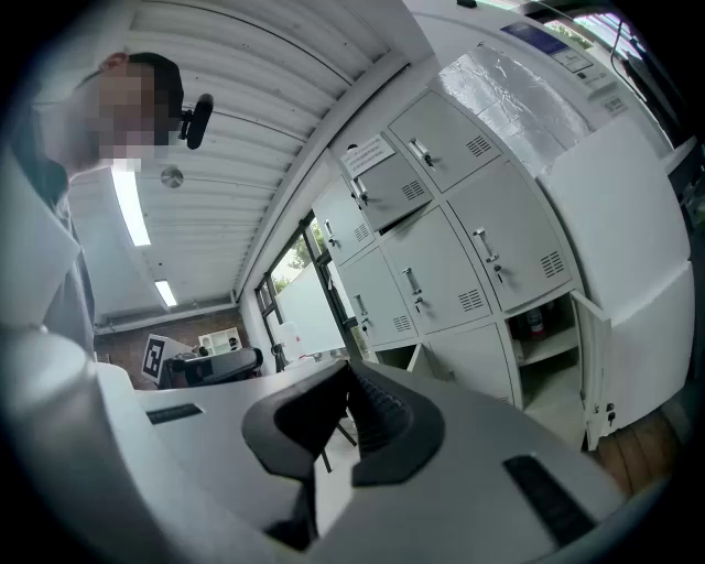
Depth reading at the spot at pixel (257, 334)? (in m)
I'd say 3.52 m.
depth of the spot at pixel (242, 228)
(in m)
About 2.24 m from the camera.
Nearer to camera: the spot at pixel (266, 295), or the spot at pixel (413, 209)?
That would be the spot at pixel (413, 209).
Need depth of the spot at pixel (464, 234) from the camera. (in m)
0.49 m from the camera.
